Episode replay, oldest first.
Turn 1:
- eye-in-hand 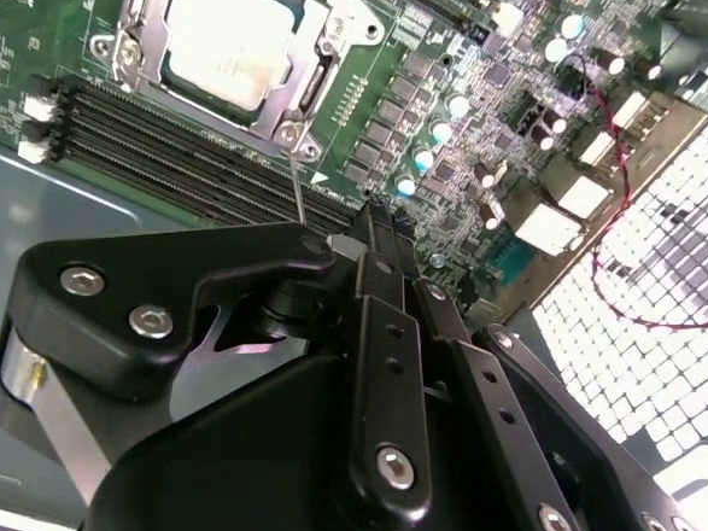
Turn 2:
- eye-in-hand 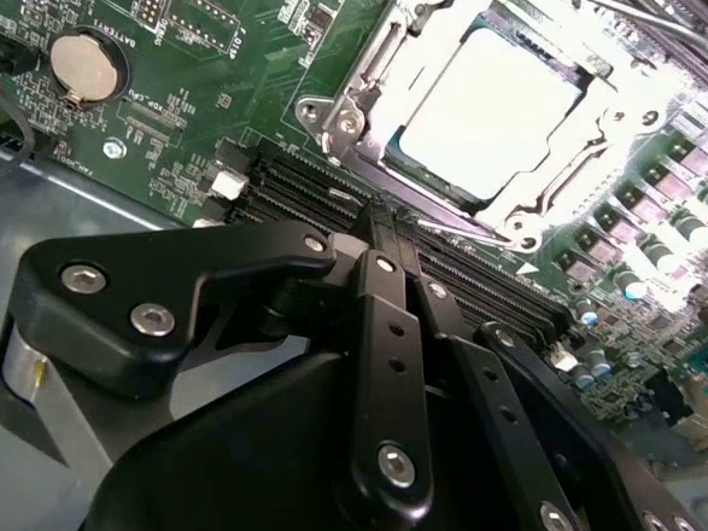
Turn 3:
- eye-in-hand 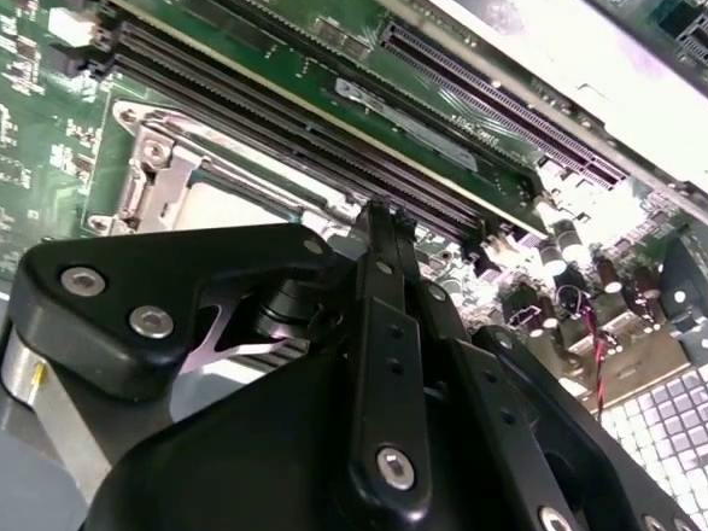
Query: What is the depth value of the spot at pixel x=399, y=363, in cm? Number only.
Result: 8.3
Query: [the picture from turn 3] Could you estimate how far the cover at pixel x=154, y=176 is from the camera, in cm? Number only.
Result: 17.0
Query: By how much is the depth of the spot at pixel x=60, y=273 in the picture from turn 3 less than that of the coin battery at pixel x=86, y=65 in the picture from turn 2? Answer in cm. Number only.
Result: 7.1
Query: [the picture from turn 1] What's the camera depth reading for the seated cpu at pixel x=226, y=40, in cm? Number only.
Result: 18.1
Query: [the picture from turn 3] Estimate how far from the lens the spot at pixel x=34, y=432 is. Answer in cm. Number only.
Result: 7.8
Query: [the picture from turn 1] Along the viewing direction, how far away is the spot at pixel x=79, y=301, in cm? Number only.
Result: 6.8
